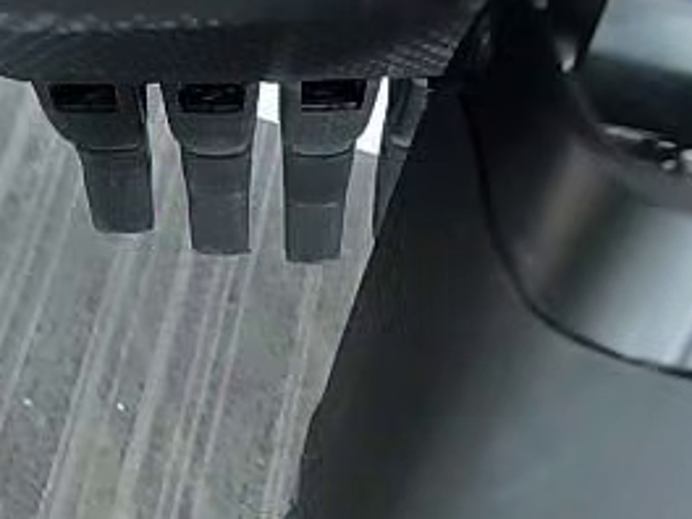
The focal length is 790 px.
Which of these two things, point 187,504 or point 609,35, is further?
point 187,504

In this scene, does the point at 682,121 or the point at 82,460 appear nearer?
the point at 682,121

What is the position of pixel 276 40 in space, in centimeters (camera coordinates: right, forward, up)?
(-0.8, 8.8, 2.5)

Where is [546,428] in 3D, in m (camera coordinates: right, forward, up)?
(0.016, 0.066, -0.013)

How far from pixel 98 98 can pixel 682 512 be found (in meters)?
0.097

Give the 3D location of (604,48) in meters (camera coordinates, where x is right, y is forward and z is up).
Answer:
(0.018, 0.059, 0.015)

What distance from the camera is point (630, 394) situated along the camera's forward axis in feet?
0.206

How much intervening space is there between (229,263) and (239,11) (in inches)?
21.82

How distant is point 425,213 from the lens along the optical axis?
69 mm

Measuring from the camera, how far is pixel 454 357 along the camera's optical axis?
0.219ft

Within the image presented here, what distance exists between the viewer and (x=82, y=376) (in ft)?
1.799

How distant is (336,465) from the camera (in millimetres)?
81

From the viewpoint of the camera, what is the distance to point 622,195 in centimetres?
5.6

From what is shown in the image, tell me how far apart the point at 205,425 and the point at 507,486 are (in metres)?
0.521

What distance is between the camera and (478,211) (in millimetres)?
63

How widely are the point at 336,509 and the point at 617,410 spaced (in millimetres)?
31

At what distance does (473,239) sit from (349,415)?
0.025 metres

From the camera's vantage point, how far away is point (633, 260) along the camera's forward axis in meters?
0.057

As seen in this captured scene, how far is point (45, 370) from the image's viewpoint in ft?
1.775

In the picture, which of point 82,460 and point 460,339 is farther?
point 82,460
